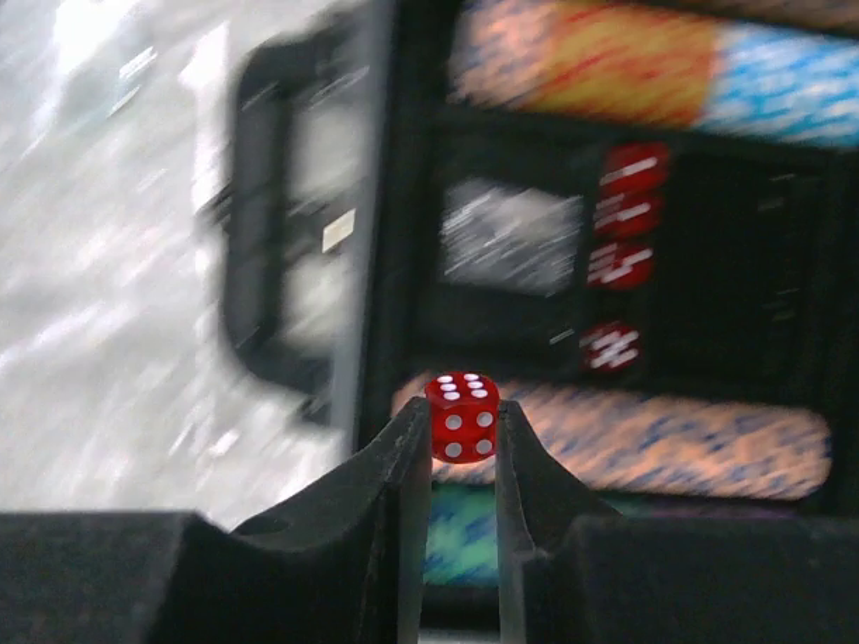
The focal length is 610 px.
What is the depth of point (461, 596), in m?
0.256
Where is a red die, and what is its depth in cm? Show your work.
Location: (461, 394)
Edges: (462, 373), (462, 463)
Apparent size = 463 - 373 = 90 px
Real size: about 2.4 cm
Depth = focal length * real size / apparent size = 610 * 2.4 / 90 = 16.3 cm
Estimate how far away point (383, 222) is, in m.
0.219
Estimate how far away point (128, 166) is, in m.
0.255
